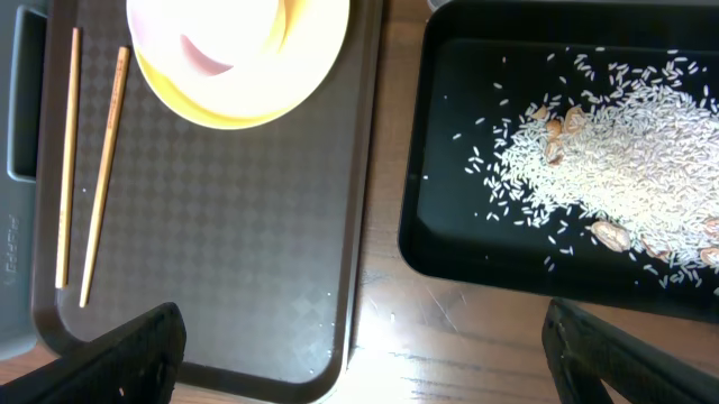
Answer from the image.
Operator: Report the depth value at the spot at (565, 278).
A) 15.1 centimeters B) 46.7 centimeters C) 26.6 centimeters
Robot: C) 26.6 centimeters
Operator: Report the depth value at the spot at (615, 56).
A) 12.6 centimeters B) 3.0 centimeters C) 6.2 centimeters D) 25.7 centimeters
Robot: D) 25.7 centimeters
Operator: Report the depth value at the spot at (101, 251).
A) 53.6 centimeters B) 33.5 centimeters
Robot: B) 33.5 centimeters
